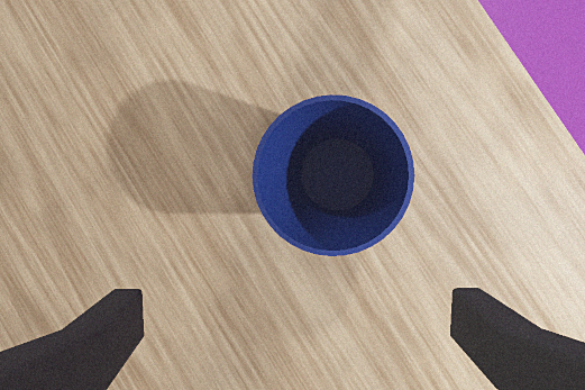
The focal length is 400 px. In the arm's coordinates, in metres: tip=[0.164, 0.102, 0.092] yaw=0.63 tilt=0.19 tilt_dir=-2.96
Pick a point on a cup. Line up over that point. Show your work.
Cup: pixel (332, 175)
Spot straight below the gripper: (325, 240)
Gap right in the picture ~ 0.000 m
Gap up in the picture ~ 0.038 m
Picture right, in the arm's axes = (cos(yaw), sin(yaw)) = (cos(0.63), sin(0.63)) = (0.808, 0.589)
Picture up, in the arm's axes = (-sin(yaw), cos(yaw)) = (-0.589, 0.808)
Move = gap right * picture right + gap up * picture up = 0.000 * (0.808, 0.589) + 0.038 * (-0.589, 0.808) = (-0.022, 0.031) m
Target = tip + move = (0.164, 0.102) + (-0.022, 0.031) = (0.142, 0.133) m
Length of the move = sqrt((-0.022)**2 + 0.031**2) = 0.038 m
Already lined up (within 0.02 m)? 0.038 >= 0.02, so no
